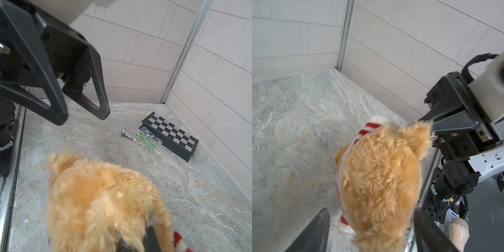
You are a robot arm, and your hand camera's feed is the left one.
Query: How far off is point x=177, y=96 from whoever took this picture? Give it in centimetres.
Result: 83.8 cm.
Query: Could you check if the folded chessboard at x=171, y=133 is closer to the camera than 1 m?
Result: Yes.
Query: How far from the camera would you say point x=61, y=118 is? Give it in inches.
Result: 4.7 in.
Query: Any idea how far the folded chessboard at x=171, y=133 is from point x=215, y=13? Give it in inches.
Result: 21.2 in.
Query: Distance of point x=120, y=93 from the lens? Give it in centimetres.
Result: 81.5 cm.
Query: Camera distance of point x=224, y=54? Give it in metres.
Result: 0.603 m.
